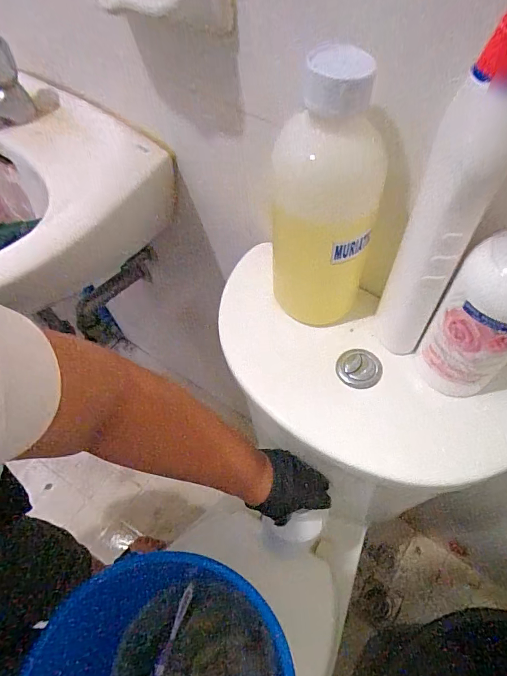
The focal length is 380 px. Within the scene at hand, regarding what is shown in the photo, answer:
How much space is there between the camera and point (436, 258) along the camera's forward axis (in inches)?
11.90

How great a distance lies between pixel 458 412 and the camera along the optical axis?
1.174 ft

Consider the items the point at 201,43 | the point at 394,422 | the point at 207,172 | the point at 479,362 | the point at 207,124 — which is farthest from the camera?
the point at 207,172

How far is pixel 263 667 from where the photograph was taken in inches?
13.26

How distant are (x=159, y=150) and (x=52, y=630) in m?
0.569

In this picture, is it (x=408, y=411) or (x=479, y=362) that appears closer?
(x=479, y=362)

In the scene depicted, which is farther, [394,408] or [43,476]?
[43,476]

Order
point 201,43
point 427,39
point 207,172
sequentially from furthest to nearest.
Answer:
1. point 207,172
2. point 201,43
3. point 427,39

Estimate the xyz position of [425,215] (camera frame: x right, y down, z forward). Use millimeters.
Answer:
(145, -96, 317)

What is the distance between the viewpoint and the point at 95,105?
618 mm

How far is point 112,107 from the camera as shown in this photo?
2.099ft

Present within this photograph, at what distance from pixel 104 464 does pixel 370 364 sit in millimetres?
981

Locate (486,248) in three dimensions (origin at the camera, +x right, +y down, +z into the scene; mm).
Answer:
(185, -66, 291)

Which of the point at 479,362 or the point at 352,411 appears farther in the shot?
the point at 352,411

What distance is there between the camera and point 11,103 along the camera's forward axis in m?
0.578

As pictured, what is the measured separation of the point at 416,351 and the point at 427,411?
0.071 metres

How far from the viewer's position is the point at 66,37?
550 millimetres

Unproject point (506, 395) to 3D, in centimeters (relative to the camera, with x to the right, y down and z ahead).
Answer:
(26.8, 6.3, 36.2)

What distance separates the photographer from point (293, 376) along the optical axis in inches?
15.85

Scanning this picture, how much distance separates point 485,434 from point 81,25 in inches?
24.12

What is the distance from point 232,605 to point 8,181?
64.1 cm

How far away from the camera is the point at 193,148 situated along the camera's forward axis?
0.660 metres

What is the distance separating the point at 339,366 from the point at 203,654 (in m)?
0.331
